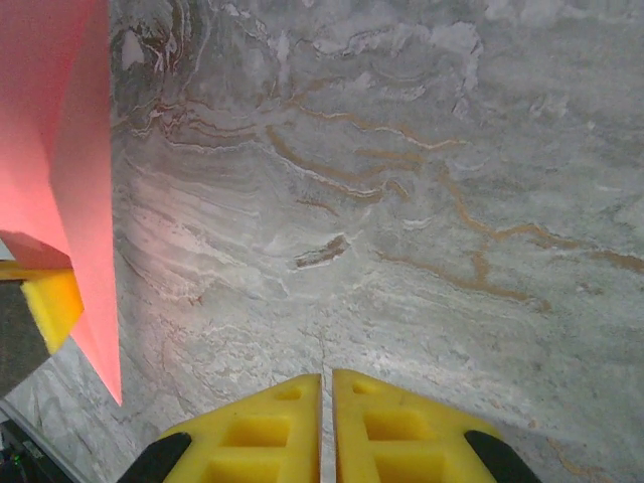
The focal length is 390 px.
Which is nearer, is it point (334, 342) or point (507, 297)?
point (507, 297)

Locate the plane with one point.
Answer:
(60, 152)

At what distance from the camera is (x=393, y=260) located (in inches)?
4.62

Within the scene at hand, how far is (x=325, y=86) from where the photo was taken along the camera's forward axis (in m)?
0.125

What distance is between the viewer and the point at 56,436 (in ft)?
1.151

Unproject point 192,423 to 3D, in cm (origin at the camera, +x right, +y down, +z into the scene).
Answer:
(-2.3, 3.2, 6.8)

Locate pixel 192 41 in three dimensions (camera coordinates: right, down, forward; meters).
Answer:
(-0.055, -0.084, 0.163)

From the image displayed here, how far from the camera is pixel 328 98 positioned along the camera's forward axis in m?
0.125

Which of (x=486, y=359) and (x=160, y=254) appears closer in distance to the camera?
(x=486, y=359)

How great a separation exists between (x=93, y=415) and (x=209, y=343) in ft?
0.579

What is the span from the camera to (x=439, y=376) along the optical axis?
113 mm

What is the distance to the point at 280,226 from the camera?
0.145 m

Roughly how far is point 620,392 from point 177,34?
0.197 metres

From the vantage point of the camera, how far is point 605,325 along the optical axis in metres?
0.087

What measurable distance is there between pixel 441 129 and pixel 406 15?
1.29 inches

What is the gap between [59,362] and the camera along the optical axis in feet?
1.046

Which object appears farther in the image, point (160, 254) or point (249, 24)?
point (160, 254)

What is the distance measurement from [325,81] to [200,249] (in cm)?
9.4
